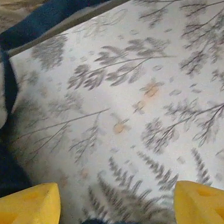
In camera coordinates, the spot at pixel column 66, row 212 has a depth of 24.3 centimeters.
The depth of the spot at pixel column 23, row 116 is 29.4 centimeters.
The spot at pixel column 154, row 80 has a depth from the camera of 18.2 centimeters.
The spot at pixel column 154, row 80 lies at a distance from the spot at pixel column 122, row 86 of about 2.9 centimeters.
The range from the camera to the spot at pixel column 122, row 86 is 20.1 centimeters.
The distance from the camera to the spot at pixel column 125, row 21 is 19.9 centimeters.
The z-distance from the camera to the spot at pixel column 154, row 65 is 18.2 centimeters.
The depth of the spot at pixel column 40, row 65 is 27.2 centimeters.
